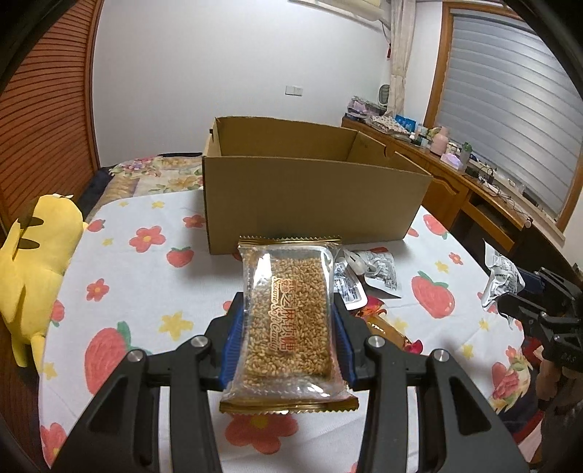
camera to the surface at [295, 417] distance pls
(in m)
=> Roughly 0.134 m.
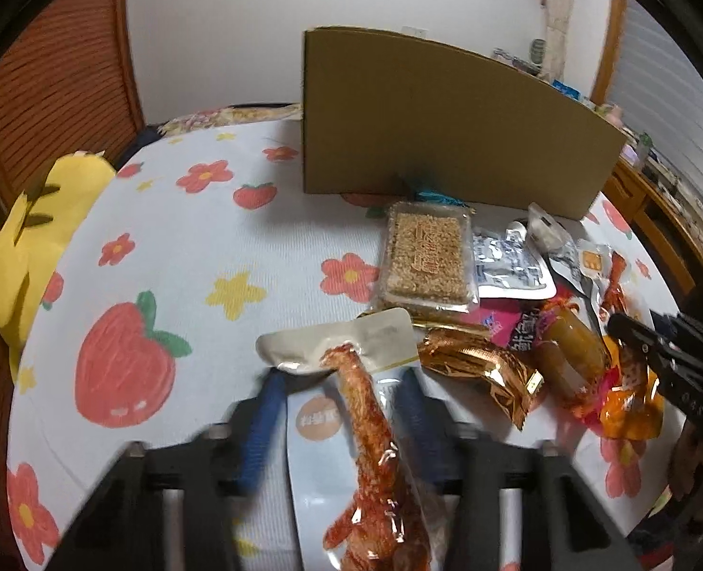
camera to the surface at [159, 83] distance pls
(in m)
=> Roughly 1.257 m.
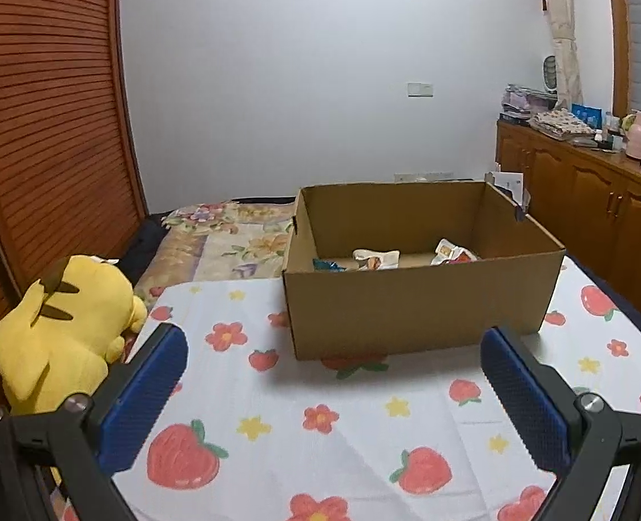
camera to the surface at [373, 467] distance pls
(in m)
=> Roughly 0.266 m.
